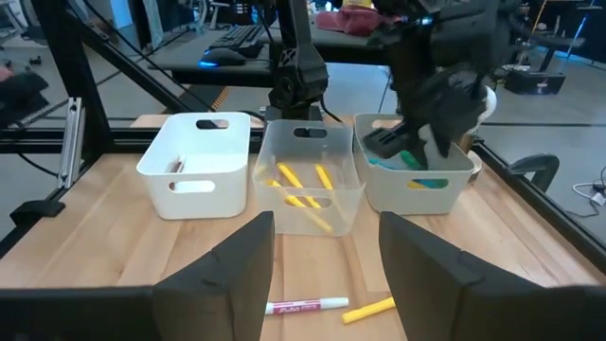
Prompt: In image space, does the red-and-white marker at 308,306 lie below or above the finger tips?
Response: Below.

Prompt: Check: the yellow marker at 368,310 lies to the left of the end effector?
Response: No.

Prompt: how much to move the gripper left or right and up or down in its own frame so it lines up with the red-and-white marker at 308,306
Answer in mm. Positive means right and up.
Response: [-3, -184]

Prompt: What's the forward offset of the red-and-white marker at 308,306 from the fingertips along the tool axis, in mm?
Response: 151

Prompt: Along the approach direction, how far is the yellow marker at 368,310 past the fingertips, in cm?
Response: 14.7

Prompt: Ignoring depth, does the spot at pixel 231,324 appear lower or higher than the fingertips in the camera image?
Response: Lower.

